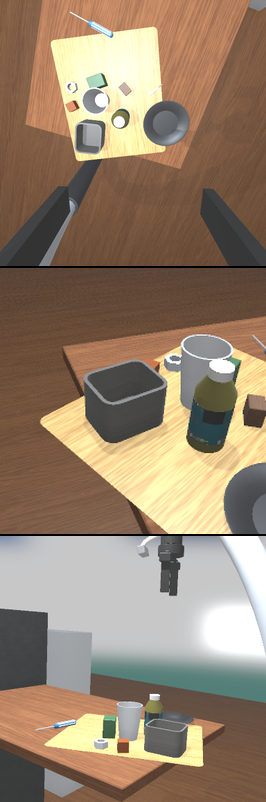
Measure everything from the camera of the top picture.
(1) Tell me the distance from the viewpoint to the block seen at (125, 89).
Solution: 46.6 centimeters
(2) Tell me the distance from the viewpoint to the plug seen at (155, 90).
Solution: 49.1 centimeters
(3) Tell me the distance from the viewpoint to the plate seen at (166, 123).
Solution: 52.1 centimeters
